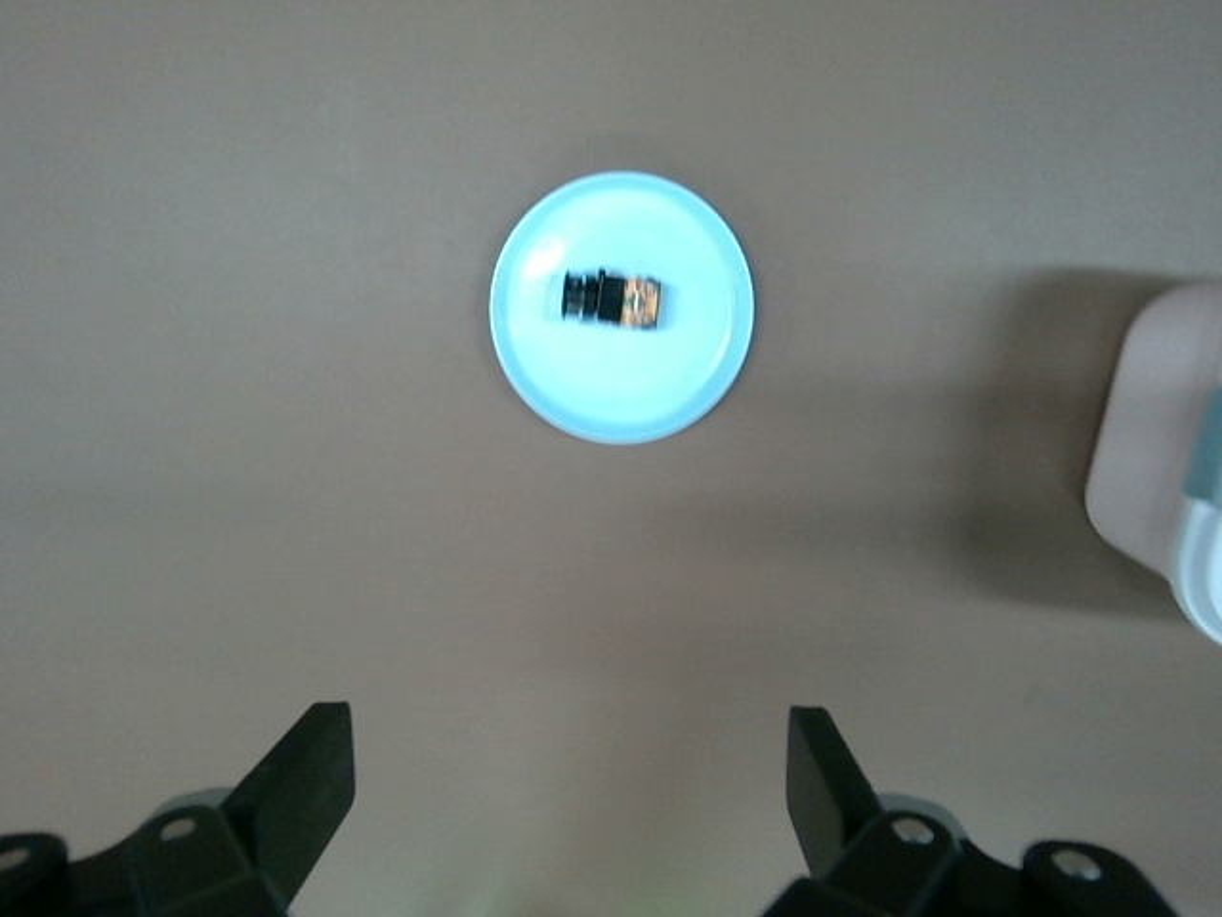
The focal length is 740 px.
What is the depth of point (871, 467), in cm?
56.2
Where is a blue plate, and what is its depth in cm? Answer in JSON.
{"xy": [608, 383], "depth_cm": 54.5}
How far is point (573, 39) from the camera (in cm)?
50.2
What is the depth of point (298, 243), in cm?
53.3
